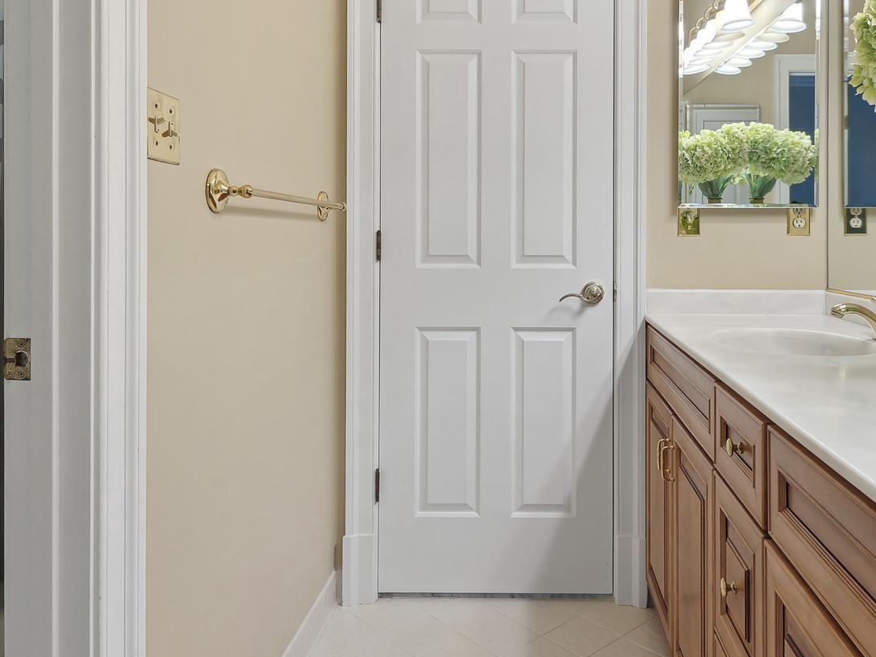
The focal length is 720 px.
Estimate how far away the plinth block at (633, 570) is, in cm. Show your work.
Endpoints: (631, 534), (630, 606)
True size ≈ 21.5 cm
Size in the image = √((631 - 630)² + (606 - 534)²) = 72 px
Depth = focal length × true size / size in the image = 720 × 21.5 / 72 = 215.0 cm
